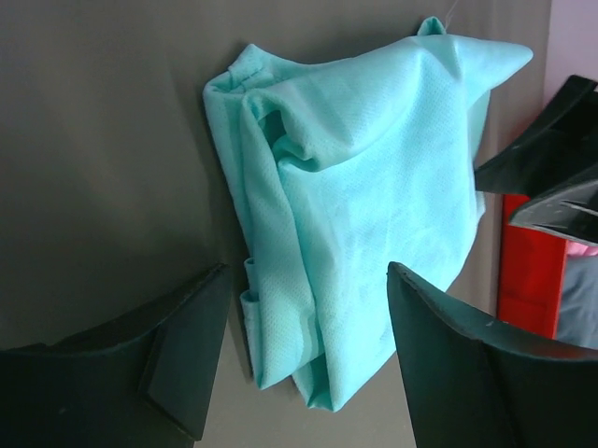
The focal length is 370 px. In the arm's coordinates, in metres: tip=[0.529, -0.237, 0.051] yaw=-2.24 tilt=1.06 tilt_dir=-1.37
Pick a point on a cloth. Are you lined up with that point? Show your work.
Cloth: at (346, 154)
Where the gripper would land if it went straight down: (305, 271)
Offset right in the picture ≈ 0.002 m
Offset up in the picture ≈ 0.046 m
Picture right, in the arm's axes = (cos(yaw), sin(yaw)) = (cos(-2.24), sin(-2.24)) = (-0.620, -0.784)
Picture up, in the arm's axes = (-sin(yaw), cos(yaw)) = (0.784, -0.620)
Move = offset right × picture right + offset up × picture up = 0.002 × (-0.620, -0.784) + 0.046 × (0.784, -0.620) = (0.035, -0.030) m
Goal = tip + move = (0.529, -0.237) + (0.035, -0.030) = (0.564, -0.267) m
Distance to move = √(0.035² + (-0.030)²) = 0.046 m
Lined up (within 0.02 m)? 0.046 ≥ 0.02, so no
